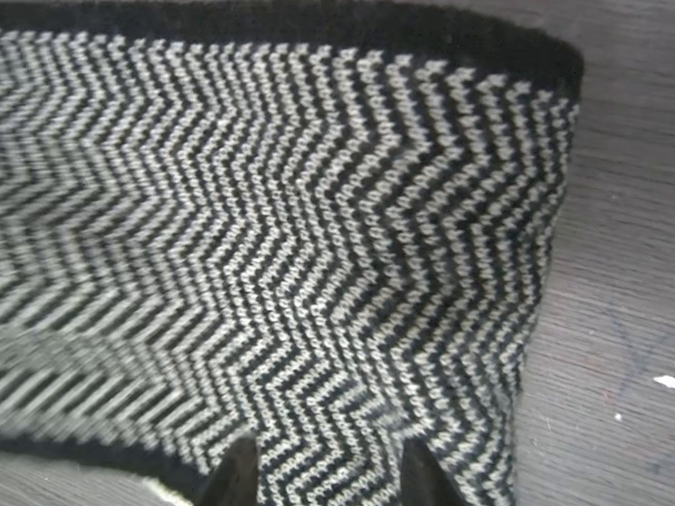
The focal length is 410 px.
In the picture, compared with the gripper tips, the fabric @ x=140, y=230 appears higher.
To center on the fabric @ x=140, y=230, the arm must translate left.
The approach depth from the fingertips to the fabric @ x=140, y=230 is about 0.094 metres.
